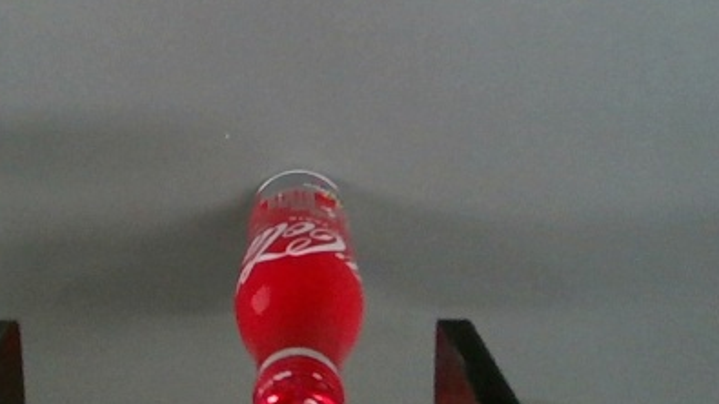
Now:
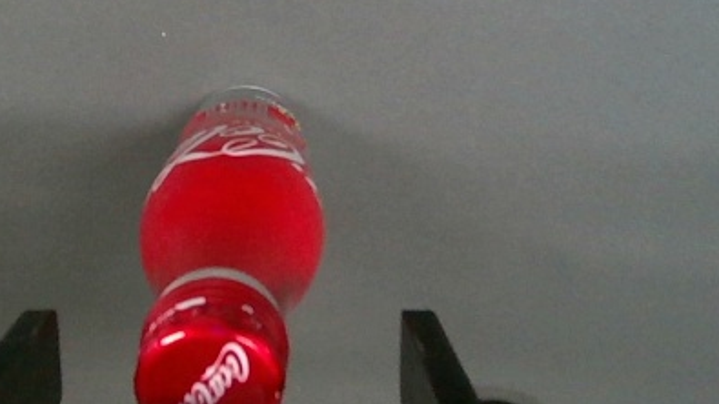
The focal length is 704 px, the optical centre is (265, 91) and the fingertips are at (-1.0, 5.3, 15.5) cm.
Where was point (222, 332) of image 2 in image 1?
[302, 393]
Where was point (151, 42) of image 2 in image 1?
[218, 143]
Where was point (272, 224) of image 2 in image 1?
[327, 308]
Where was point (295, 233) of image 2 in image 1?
[344, 311]
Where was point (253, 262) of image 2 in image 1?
[317, 340]
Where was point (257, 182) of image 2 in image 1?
[313, 276]
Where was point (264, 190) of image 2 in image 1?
[319, 281]
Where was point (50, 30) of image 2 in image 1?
[139, 140]
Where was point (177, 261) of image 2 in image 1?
[266, 341]
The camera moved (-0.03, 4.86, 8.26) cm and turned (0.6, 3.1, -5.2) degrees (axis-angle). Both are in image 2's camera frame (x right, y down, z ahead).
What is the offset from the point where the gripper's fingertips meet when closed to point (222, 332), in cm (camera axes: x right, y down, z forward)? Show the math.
In image 1: (302, 393)
Lens distortion: small
Without the rotation = (302, 393) rotated by (-0.6, -3.1, 5.2) degrees = (236, 402)
Shift in y = 402 - 332 = 70 px
Pixels from centre = 402 - 91 = 311 px
Depth = (focal length * move down - pixels from centre * move ahead) / shift = (704 * 4.86 - 311 * 8.26) / 70 = (3421.44 - 2568.86) / 70 = 852.58 / 70 = 12.2 cm
Right of the camera = (x - centre x) * depth / focal length = (222 - 265) * 12.2 / 704 = -0.7 cm
Down from the camera = (y - centre y) * depth / focal length = (332 - 91) * 12.2 / 704 = 4.2 cm
From the fingertips = (right, down, depth) - fingertips = (-0.7, 4.2, 12.2) - (-1.0, 5.3, 15.5) = (0.3, -1.1, -3.3) cm
Would closing now pinch that exact spot? maybe
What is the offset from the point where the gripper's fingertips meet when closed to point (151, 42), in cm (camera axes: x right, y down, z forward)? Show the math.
In image 1: (218, 143)
Lens distortion: small
Without the rotation = (218, 143) rotated by (-0.6, -3.1, 5.2) degrees = (175, 144)
Shift in y = 144 - 42 = 102 px
Pixels from centre = 144 - 91 = 53 px
Depth = (focal length * move down - pixels from centre * move ahead) / shift = (704 * 4.86 - 53 * 8.26) / 102 = (3421.44 - 437.78) / 102 = 2983.66 / 102 = 29.3 cm
Right of the camera = (x - centre x) * depth / focal length = (151 - 265) * 29.3 / 704 = -4.7 cm
Down from the camera = (y - centre y) * depth / focal length = (42 - 91) * 29.3 / 704 = -2.0 cm
From the fingertips = (right, down, depth) - fingertips = (-4.7, -2.0, 29.3) - (-1.0, 5.3, 15.5) = (-3.7, -7.3, 13.8) cm
Would closing now pinch that exact spot? no
